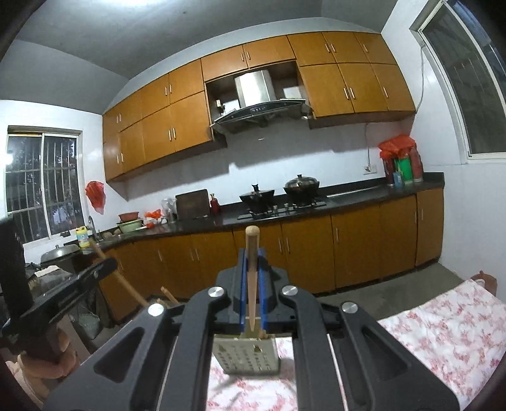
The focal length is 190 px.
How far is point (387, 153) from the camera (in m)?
1.506
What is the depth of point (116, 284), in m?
1.376
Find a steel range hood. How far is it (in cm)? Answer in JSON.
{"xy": [259, 104], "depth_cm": 140.8}
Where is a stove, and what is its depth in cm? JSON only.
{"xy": [274, 211], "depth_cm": 153.0}
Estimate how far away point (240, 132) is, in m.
1.925
